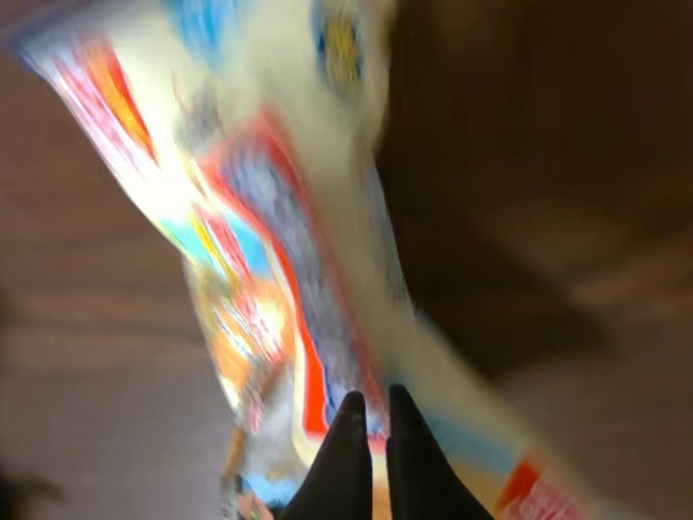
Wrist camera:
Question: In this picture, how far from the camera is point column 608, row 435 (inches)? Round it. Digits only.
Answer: 7

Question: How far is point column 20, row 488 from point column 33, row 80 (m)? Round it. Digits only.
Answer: 0.17

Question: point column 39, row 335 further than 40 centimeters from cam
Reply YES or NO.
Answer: NO

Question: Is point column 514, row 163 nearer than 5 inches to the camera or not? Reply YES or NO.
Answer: NO

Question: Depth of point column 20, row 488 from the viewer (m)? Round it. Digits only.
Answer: 0.20

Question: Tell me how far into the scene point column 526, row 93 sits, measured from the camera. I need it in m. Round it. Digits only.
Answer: 0.18

